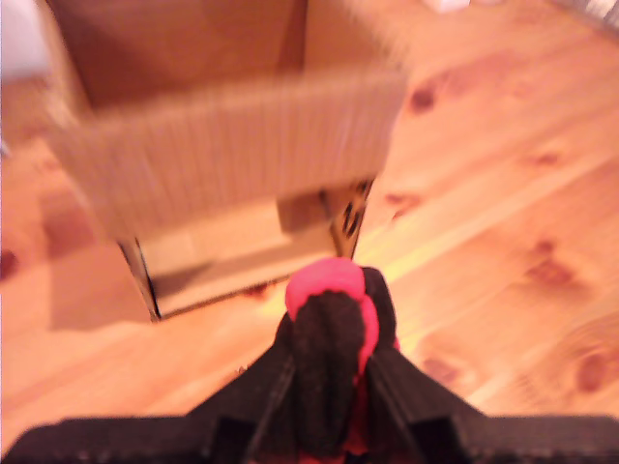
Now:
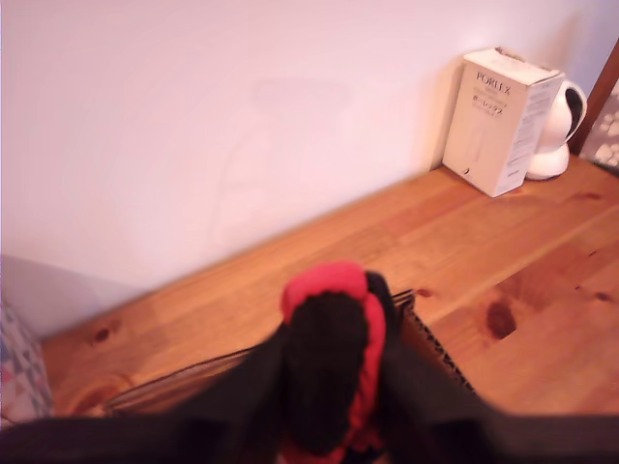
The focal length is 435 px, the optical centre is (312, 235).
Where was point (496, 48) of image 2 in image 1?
out of view
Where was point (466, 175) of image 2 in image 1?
out of view
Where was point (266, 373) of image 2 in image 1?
on the gripper
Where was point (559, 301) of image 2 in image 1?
[476, 93]
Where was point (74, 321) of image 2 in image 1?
[21, 75]
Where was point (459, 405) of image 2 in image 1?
on the gripper
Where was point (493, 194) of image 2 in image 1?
[439, 9]
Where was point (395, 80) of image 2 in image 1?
out of view
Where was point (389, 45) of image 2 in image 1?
out of view
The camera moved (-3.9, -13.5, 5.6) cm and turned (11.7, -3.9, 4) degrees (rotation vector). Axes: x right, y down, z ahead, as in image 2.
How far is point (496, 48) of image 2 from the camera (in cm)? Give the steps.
In image 1: out of view, so can't triangulate
Depth by eye ≈ 52.0 cm
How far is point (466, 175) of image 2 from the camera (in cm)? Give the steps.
In image 1: out of view, so can't triangulate
Depth by eye ≈ 57.5 cm
